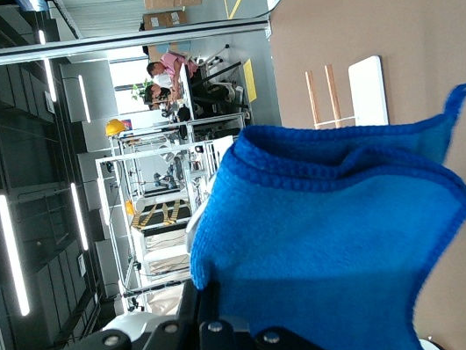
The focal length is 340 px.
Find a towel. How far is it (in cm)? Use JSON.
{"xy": [336, 254], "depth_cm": 15.0}
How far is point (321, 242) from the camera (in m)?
0.15
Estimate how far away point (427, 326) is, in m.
0.73
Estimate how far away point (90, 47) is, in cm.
120.6
